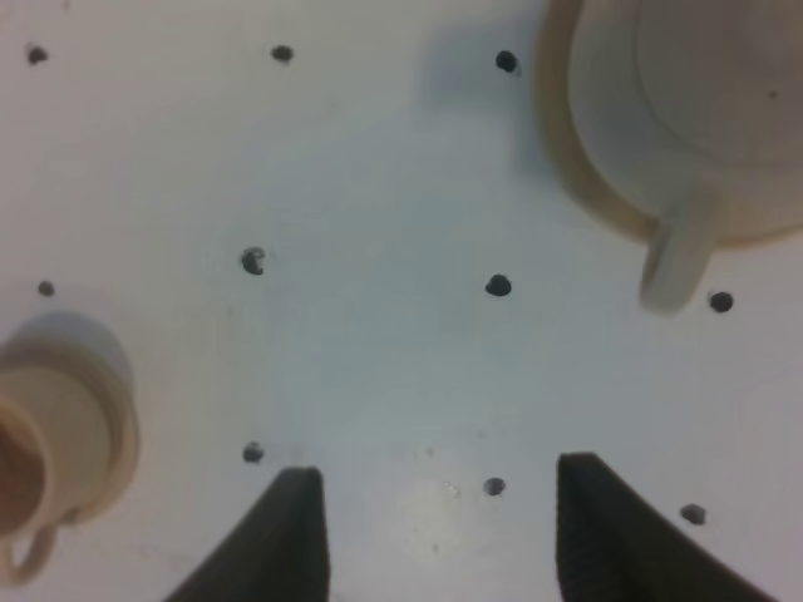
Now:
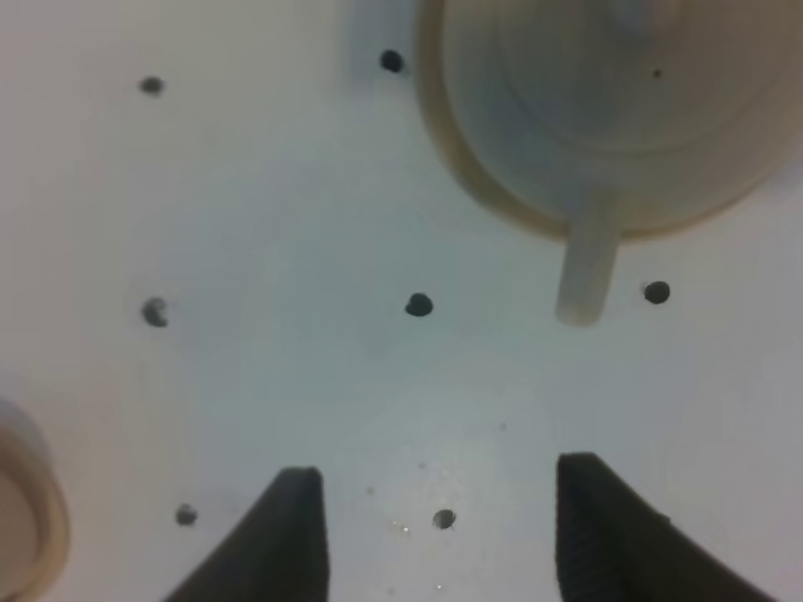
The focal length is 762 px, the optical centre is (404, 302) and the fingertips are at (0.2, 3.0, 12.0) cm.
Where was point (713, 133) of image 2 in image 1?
out of view
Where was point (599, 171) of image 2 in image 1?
[706, 174]
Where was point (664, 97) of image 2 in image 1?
[776, 116]
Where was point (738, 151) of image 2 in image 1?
out of view
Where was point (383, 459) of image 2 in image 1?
[444, 424]
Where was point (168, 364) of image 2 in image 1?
[257, 311]
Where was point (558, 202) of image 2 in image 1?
[663, 199]
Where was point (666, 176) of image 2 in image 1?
[766, 187]
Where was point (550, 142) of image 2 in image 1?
[666, 143]
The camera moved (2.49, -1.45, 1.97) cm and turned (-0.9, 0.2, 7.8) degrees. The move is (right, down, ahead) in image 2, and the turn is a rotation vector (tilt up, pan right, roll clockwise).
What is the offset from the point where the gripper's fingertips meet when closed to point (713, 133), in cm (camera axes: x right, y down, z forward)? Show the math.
In image 1: out of view, so can't triangulate
Depth by eye ≈ 15.3 cm
Right of the camera = (x - centre x) · depth / focal length = (713 - 404) · 15.3 / 762 = 6.2 cm
Down from the camera = (y - centre y) · depth / focal length = (133 - 302) · 15.3 / 762 = -3.4 cm
From the fingertips = (right, down, depth) - fingertips = (6.2, -3.4, 15.3) - (0.2, 3.0, 12.0) = (6.0, -6.4, 3.3) cm
Between the fingers? no
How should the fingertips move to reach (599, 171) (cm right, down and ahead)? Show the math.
In image 1: (706, 174)
Lens distortion: small
With the camera's turn undone = (706, 174) rotated by (0.9, -0.2, -7.8) degrees = (683, 122)
Shift in x = 683 - 599 = 84 px
Pixels from centre = 683 - 404 = 279 px
Depth = (focal length · move right - pixels from centre · move ahead) / shift = (762 · 2.49 - 279 · 1.97) / 84 = (1897.38 - 549.63) / 84 = 1347.75 / 84 = 16.0 cm
Right of the camera = (x - centre x) · depth / focal length = (599 - 404) · 16.0 / 762 = 4.1 cm
Down from the camera = (y - centre y) · depth / focal length = (171 - 302) · 16.0 / 762 = -2.8 cm
From the fingertips = (right, down, depth) - fingertips = (4.1, -2.8, 16.0) - (0.2, 3.0, 12.0) = (3.9, -5.8, 4.0) cm
Between the fingers? no
